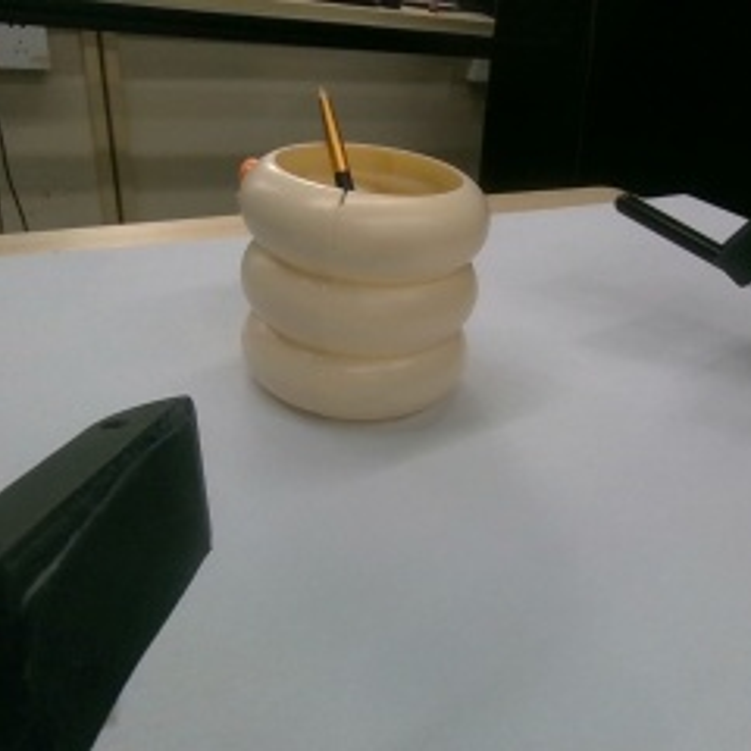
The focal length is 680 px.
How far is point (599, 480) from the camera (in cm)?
28.4
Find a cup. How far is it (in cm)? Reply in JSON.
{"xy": [361, 283], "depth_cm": 25.9}
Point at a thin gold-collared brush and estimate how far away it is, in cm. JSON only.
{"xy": [330, 114], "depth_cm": 30.1}
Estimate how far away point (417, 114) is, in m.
1.805
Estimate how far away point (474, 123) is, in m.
1.947
